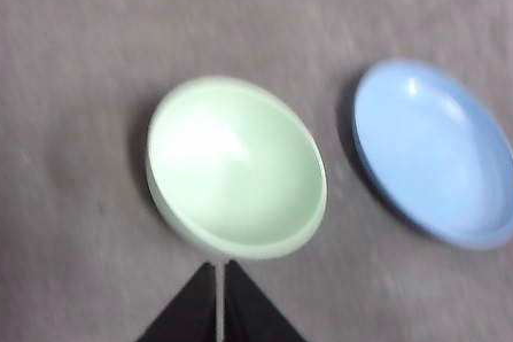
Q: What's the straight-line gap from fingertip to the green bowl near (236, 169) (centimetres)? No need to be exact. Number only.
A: 29
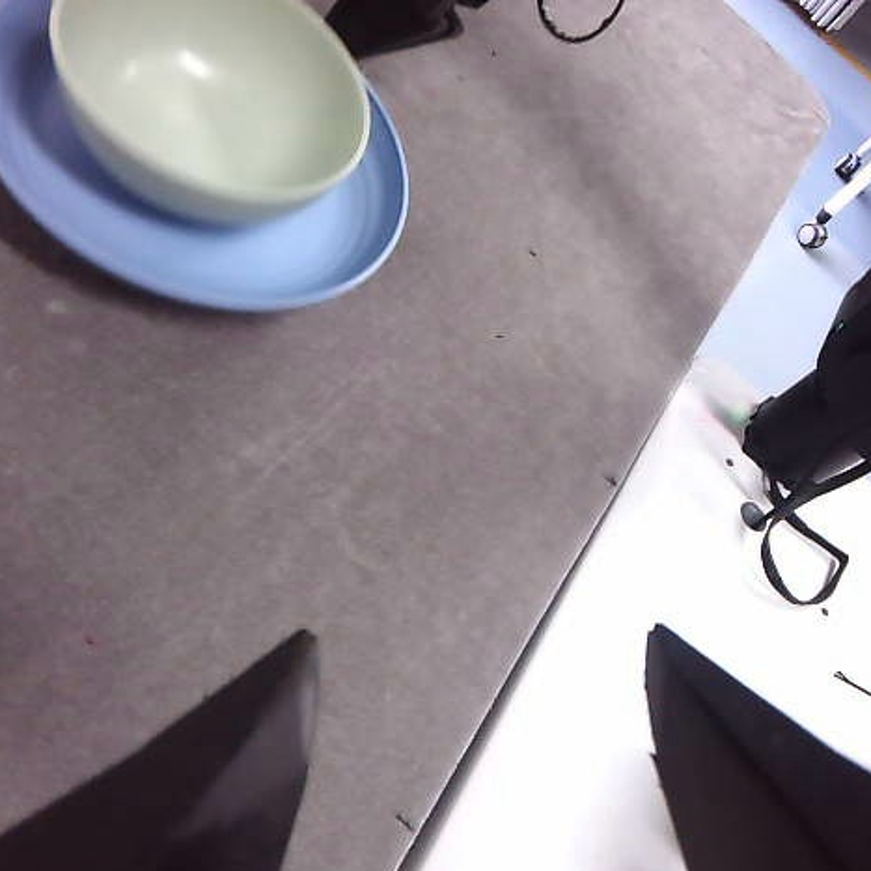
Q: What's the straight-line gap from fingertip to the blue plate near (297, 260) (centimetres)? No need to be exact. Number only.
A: 36
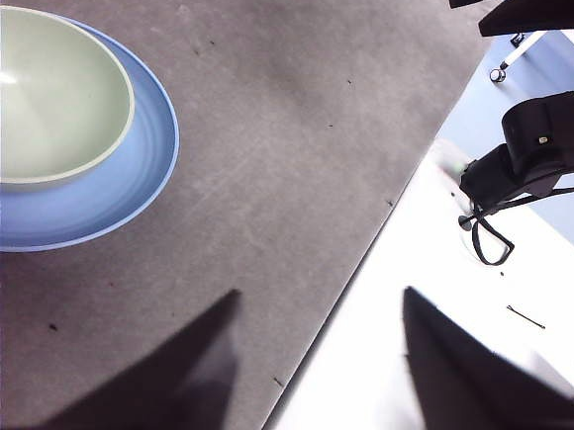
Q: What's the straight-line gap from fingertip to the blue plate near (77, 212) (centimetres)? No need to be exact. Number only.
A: 26
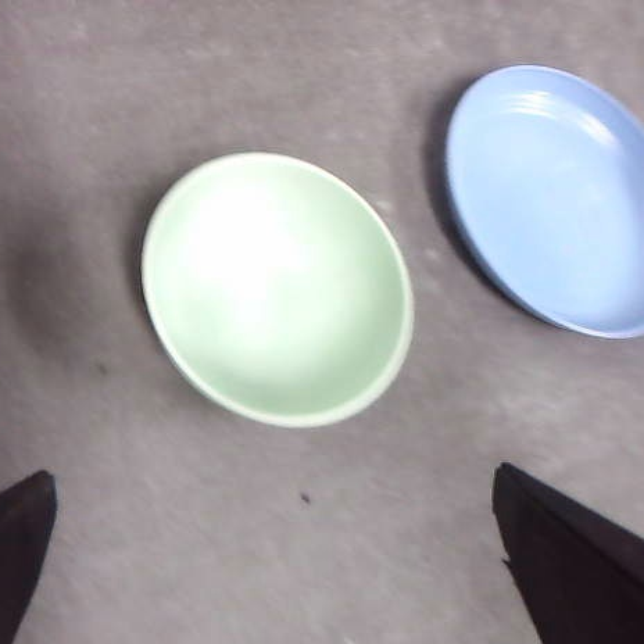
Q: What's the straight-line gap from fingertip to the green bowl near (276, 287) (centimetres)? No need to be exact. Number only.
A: 24
